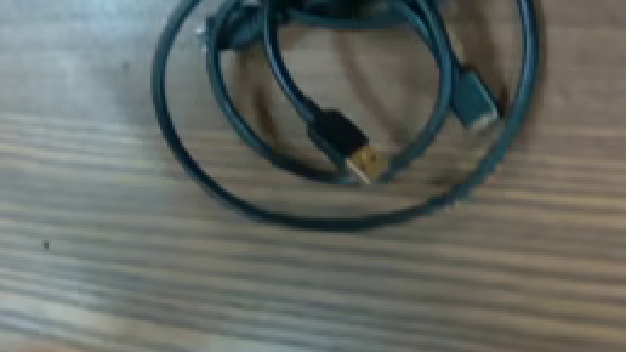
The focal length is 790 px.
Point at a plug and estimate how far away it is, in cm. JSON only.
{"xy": [338, 137], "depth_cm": 29.0}
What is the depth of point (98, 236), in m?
0.386
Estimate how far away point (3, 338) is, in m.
0.424
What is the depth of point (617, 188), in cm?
29.4
